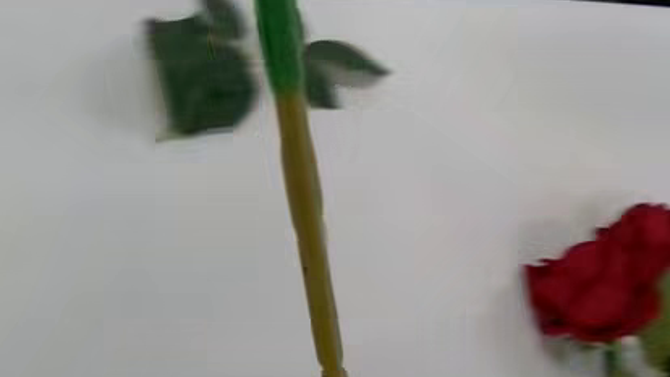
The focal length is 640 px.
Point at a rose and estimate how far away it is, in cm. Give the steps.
Position in the image: (614, 285)
Opposite edges: (596, 236), (645, 323)
Apparent size = sqrt((645 - 596)^2 + (323 - 236)^2) = 100 px
True size ≈ 6.6 cm
Depth = focal length * true size / apparent size = 640 * 6.6 / 100 = 42.2 cm
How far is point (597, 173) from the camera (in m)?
0.584
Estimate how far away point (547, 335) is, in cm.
46.5
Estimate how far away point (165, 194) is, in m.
0.384
